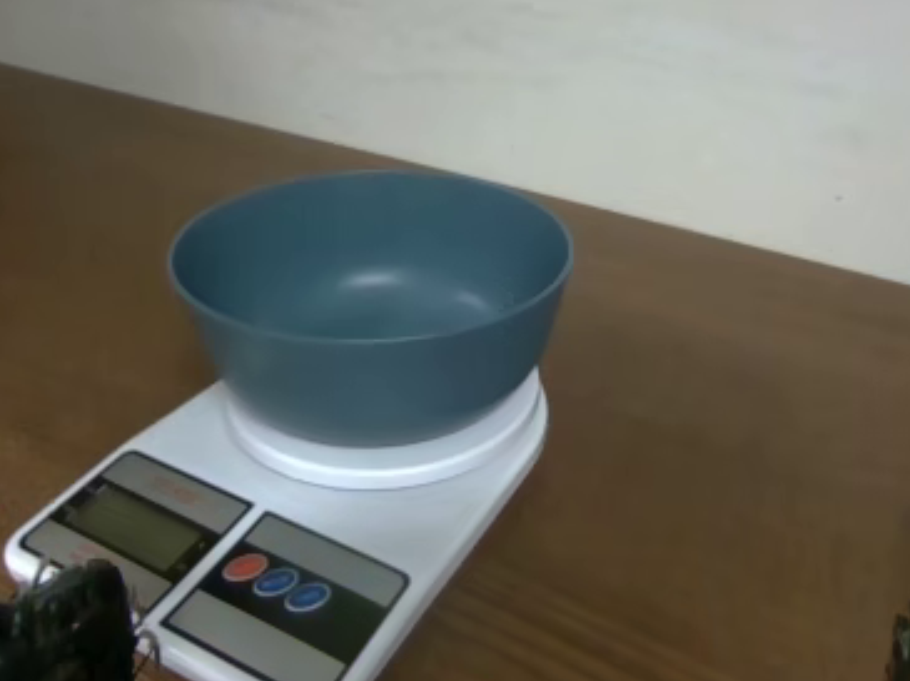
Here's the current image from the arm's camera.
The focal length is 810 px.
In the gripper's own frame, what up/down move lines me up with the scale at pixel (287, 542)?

Go 5.3 inches down.

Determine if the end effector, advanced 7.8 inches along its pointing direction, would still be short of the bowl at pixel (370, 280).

Yes.

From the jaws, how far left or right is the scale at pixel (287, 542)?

About 3.6 inches to the left.

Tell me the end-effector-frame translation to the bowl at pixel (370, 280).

Shift 3.3 inches to the left, 3.5 inches down and 12.6 inches forward.

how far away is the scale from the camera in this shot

Roughly 12.0 inches from the viewpoint.

